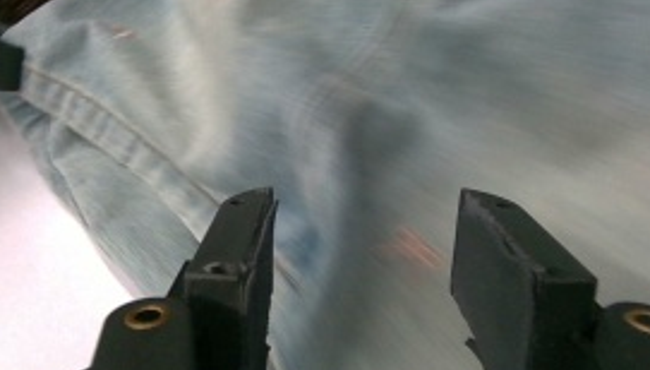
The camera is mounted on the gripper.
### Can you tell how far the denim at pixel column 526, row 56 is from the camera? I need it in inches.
Roughly 7.8 in.

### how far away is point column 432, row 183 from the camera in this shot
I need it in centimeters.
It's 18.1 cm away.

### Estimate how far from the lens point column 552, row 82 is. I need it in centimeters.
19.0 cm or so.

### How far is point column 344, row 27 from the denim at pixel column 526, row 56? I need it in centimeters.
Straight line: 7.0 cm.

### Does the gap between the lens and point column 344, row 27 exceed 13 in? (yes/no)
no

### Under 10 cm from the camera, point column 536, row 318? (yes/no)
yes

